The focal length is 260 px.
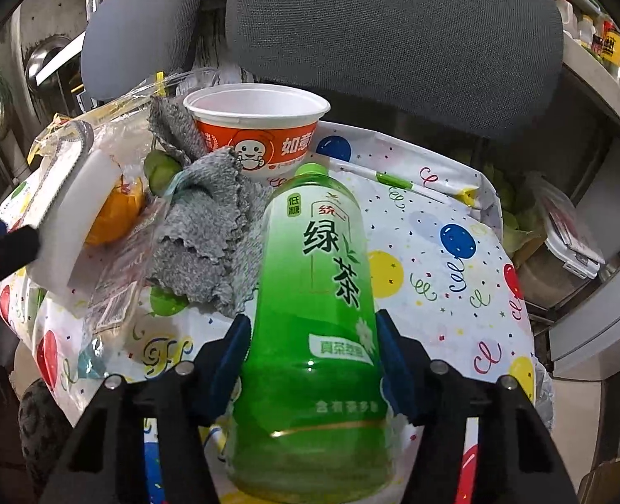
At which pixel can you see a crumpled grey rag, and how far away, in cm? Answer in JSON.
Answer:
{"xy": [206, 234], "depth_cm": 15.8}

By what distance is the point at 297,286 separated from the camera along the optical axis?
0.343 feet

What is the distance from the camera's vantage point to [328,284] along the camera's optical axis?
0.10 metres

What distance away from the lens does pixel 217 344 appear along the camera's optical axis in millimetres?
87

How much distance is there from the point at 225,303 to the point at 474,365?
0.16 m

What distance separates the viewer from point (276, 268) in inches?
4.54

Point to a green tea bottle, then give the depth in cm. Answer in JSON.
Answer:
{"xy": [311, 308], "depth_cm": 9.7}

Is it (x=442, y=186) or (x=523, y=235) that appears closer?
(x=442, y=186)

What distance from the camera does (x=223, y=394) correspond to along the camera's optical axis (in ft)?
0.23

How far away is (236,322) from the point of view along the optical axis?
103 mm

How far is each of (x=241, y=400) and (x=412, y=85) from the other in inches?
11.32

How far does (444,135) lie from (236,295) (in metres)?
0.29

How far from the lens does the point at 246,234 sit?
0.19m

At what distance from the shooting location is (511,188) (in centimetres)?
54.0

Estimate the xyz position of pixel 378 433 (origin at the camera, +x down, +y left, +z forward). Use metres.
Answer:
(0.061, -0.023, 0.068)

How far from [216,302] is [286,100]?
22.9 centimetres

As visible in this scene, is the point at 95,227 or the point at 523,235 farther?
the point at 523,235

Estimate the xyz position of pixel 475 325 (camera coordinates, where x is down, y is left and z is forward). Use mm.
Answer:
(51, -116, 148)

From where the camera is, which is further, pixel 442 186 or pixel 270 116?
pixel 442 186

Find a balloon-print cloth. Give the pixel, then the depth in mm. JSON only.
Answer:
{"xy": [436, 246], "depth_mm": 200}
